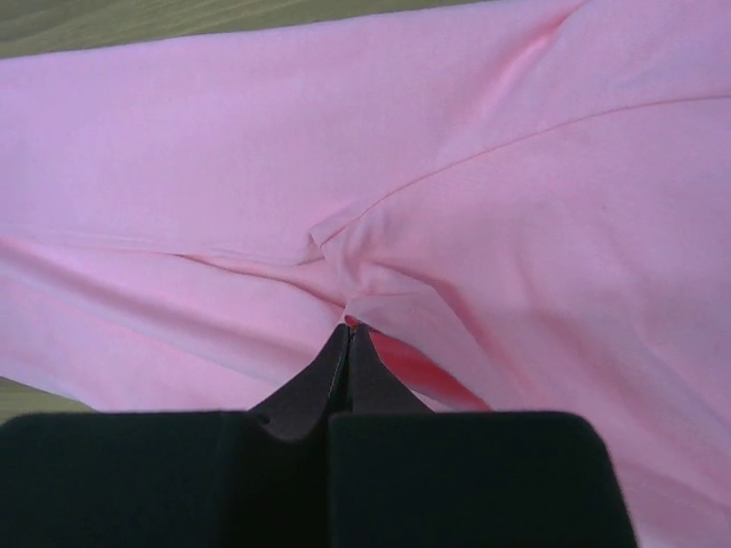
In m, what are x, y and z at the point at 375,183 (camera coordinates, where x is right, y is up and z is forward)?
(0.003, 0.040, 0.192)

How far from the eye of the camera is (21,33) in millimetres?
257

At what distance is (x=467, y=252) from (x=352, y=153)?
0.214 feet

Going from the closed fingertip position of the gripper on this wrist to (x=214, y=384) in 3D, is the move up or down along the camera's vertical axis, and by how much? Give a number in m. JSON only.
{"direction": "down", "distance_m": 0.037}

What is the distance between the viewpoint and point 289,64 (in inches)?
7.79

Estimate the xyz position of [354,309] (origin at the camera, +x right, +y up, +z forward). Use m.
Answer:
(-0.006, -0.014, 0.194)

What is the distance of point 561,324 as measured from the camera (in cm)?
17.4

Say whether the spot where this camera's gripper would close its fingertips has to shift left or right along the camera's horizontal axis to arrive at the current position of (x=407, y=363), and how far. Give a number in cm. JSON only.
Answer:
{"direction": "right", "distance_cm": 2.2}

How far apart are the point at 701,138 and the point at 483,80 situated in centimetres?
7.9

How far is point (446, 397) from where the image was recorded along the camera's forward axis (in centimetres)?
18.3

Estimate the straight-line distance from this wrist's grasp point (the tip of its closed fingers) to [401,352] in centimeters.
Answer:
4.6

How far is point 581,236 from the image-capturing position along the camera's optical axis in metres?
0.168

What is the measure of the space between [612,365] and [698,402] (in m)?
0.031

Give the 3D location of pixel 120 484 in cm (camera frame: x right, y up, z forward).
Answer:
(-1.7, -1.4, 3.1)

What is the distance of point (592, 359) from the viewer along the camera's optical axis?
0.172 m

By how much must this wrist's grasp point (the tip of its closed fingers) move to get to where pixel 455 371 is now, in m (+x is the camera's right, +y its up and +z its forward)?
(0.041, -0.019, 0.034)

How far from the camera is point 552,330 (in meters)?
0.176

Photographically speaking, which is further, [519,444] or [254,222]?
[254,222]

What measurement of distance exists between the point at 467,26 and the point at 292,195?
10.0 centimetres

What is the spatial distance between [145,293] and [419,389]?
158 mm

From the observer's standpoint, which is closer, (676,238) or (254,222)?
(676,238)

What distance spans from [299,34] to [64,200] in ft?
0.554

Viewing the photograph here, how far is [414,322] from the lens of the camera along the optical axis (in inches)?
7.35

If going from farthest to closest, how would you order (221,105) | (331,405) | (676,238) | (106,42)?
(106,42) > (221,105) > (676,238) > (331,405)

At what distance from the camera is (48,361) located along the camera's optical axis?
283 mm

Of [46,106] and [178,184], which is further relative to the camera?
[46,106]

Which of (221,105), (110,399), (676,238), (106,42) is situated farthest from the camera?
(110,399)
